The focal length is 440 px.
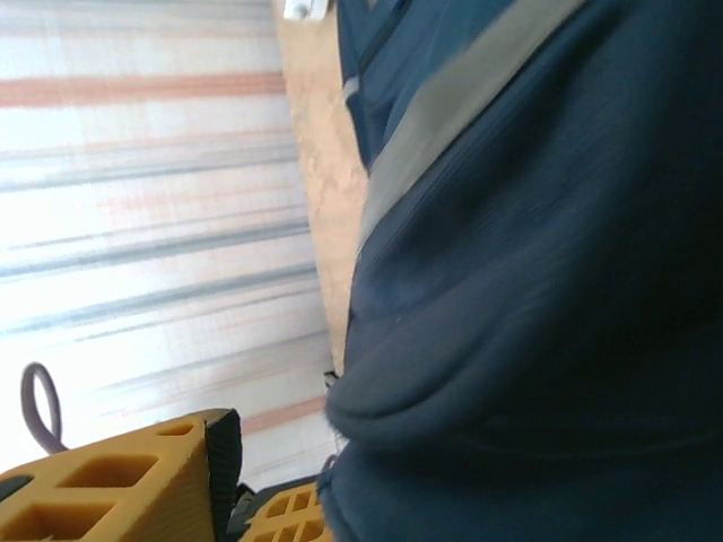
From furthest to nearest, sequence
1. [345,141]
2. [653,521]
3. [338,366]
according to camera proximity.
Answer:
[338,366], [345,141], [653,521]

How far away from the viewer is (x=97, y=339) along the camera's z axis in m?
0.605

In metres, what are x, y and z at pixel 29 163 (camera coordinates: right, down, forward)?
(-0.419, -0.134, 0.548)

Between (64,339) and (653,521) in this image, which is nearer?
(653,521)

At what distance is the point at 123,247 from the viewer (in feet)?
1.987

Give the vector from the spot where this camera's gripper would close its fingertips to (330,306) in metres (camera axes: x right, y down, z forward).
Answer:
(-0.049, 0.018, 0.551)

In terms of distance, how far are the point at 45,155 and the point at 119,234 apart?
0.128 m

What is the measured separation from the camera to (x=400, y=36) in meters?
0.254

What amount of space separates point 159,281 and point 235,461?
60.5cm

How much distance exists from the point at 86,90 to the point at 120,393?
1.355ft

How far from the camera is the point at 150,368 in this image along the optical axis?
24.93 inches

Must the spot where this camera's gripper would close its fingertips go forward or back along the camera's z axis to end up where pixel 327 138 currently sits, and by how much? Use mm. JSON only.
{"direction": "forward", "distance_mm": 426}

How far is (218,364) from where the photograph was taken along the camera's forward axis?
0.668 m

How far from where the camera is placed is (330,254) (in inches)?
23.52

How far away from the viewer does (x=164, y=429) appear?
0.080 metres

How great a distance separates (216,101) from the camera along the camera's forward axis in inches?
25.40

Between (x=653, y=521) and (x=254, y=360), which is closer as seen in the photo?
(x=653, y=521)

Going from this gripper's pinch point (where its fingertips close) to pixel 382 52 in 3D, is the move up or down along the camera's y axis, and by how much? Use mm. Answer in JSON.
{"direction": "up", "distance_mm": 170}

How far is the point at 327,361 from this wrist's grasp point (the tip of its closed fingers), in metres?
0.665

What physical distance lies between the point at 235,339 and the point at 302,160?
0.288 meters

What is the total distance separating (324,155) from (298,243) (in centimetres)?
20.6

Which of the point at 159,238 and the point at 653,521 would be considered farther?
the point at 159,238

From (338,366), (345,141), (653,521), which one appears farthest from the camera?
(338,366)

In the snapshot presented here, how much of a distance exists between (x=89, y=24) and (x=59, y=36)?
4.0 centimetres

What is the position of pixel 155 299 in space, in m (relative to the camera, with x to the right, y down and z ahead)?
(-0.297, 0.043, 0.627)

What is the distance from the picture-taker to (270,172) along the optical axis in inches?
27.02

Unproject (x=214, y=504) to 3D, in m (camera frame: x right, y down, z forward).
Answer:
(-0.026, 0.041, 0.076)
